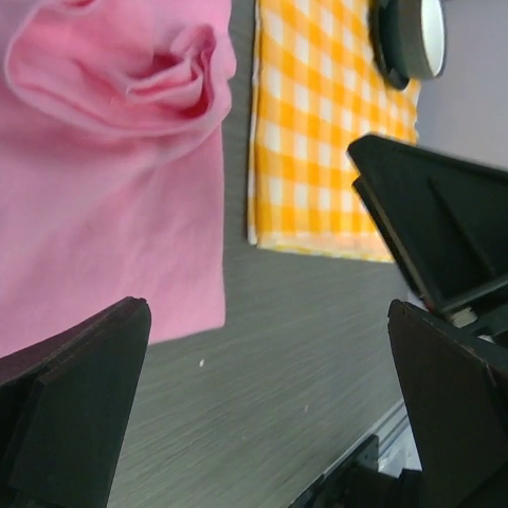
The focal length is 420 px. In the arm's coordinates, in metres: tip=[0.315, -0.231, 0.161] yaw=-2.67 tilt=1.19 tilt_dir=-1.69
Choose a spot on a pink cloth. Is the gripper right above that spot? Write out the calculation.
Pink cloth: pixel (82, 110)
Spot straight below the gripper: (67, 290)
Offset right in the image ~ 0.000 m
Offset up in the image ~ 0.097 m
Image right, in the arm's axes = (cos(yaw), sin(yaw)) = (cos(-2.67), sin(-2.67)) = (-0.891, -0.454)
Image up, in the arm's axes = (-sin(yaw), cos(yaw)) = (0.454, -0.891)
Move = offset right * image right + offset up * image up = 0.000 * (-0.891, -0.454) + 0.097 * (0.454, -0.891) = (0.044, -0.086) m
Goal = tip + move = (0.315, -0.231) + (0.044, -0.086) = (0.359, -0.317) m
Length of the move = sqrt(0.044**2 + (-0.086)**2) = 0.097 m
Lined up (within 0.02 m)? 0.097 >= 0.02, so no
